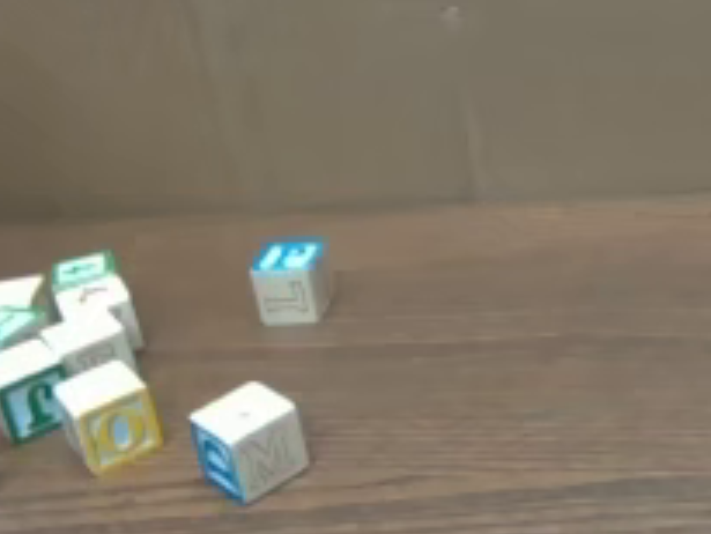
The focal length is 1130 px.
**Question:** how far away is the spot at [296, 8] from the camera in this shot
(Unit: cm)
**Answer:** 63.6 cm

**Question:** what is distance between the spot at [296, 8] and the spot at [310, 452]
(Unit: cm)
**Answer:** 28.4 cm

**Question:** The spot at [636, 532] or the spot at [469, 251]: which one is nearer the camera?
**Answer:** the spot at [636, 532]

